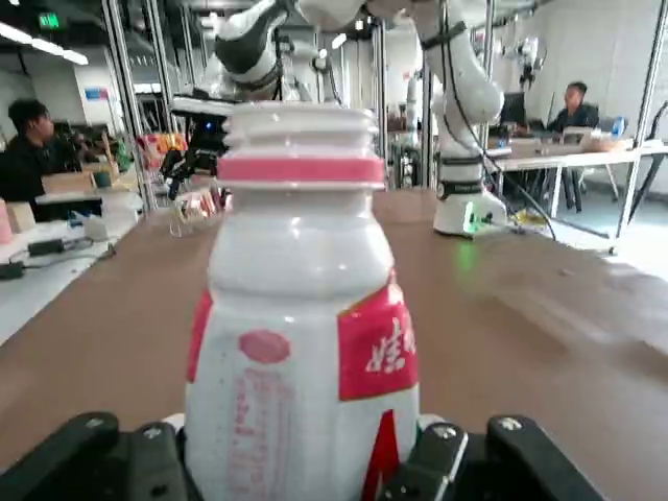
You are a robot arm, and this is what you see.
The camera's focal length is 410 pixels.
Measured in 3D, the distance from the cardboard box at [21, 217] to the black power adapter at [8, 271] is 24.0 in.
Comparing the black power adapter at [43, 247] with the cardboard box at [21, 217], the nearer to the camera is the black power adapter.
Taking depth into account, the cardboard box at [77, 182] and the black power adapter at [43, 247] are 49.0 in apart.
